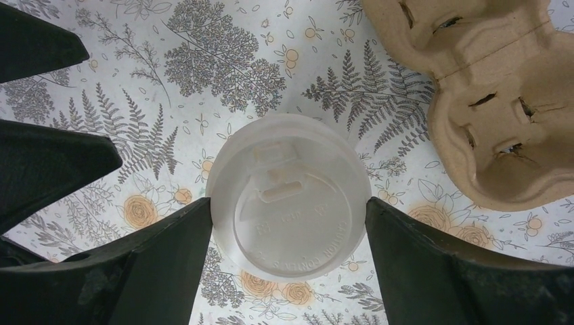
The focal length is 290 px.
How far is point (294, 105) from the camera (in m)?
0.268
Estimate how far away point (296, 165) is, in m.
0.146
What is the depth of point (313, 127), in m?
0.149
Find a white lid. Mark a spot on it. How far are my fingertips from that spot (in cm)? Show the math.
Where the fingertips would meet: pixel (288, 202), depth ≈ 14.9 cm
White lid: pixel (288, 189), depth ≈ 14.8 cm
Ahead = object depth − fingertip depth = 14.8 − 14.9 = -0.1 cm
Right of the fingertips ≈ 0.0 cm
Down from the fingertips ≈ -0.6 cm
Straight-line distance = √(ahead² + right² + down²) = √((-0.1)² + 0.0² + (-0.6)²) = 0.6 cm
